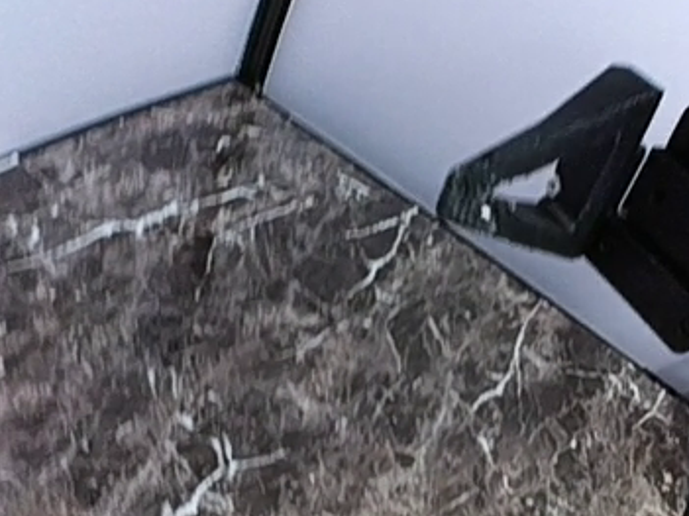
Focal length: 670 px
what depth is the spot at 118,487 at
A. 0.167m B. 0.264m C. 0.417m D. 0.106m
C
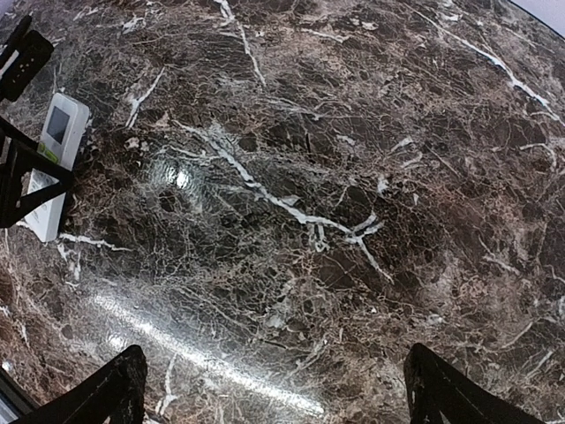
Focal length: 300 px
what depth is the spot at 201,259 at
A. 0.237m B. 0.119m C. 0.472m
A
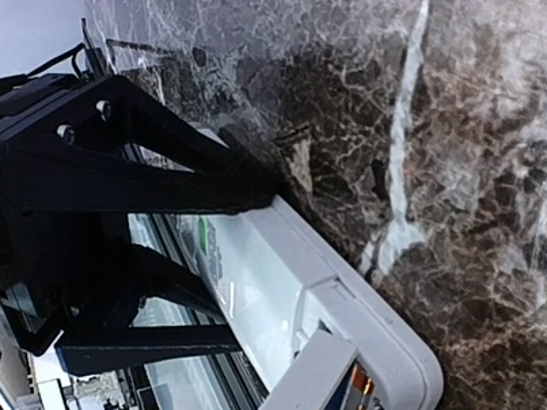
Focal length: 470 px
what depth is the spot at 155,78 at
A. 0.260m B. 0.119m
A
